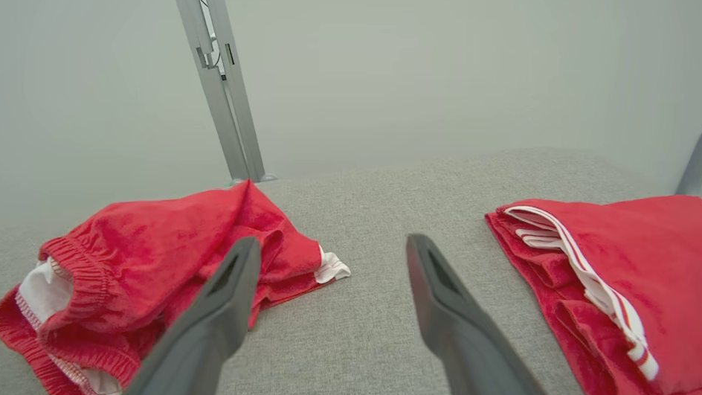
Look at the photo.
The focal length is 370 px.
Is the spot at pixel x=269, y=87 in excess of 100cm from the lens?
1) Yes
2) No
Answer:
2
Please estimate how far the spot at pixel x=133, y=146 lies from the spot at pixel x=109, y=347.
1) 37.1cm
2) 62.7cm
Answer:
2
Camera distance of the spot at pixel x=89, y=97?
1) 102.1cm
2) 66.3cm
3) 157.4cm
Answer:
2
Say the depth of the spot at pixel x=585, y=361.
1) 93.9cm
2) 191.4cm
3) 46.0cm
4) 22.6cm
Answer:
4
